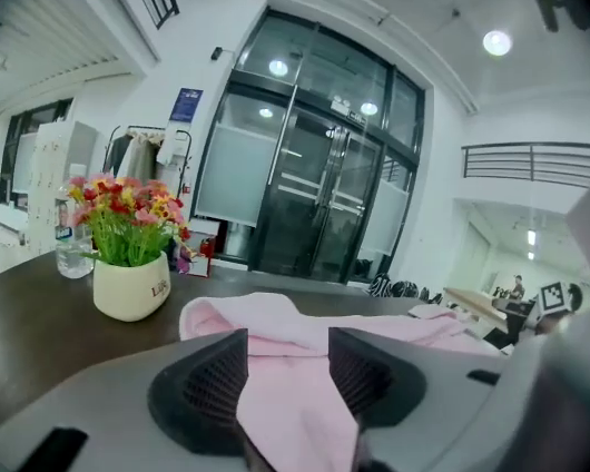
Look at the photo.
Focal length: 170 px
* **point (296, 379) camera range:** 0.15m.
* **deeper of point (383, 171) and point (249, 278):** Point (383, 171).
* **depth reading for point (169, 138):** 1.31m.
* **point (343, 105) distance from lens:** 2.15m.
